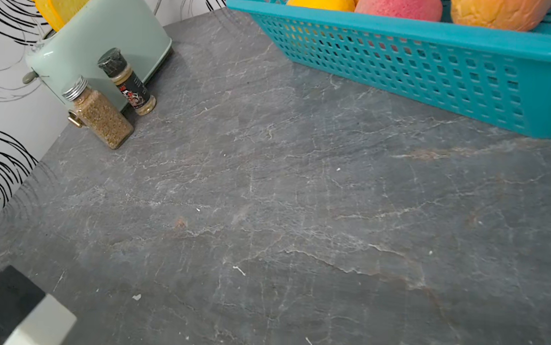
distance from the turquoise basket seen at (408, 72) to the mint toaster seen at (106, 35) - 18.0 inches.
the spot at pixel (219, 80) distance from lens - 19.7 inches.
estimated depth of the mint toaster seen at (106, 35) - 19.9 inches.
straight-line distance the spot at pixel (469, 325) to the spot at pixel (547, 21) - 9.8 inches.
sensor-to-turquoise basket seen at (408, 72) distance - 11.5 inches.
the spot at pixel (547, 21) distance to camera - 13.0 inches.
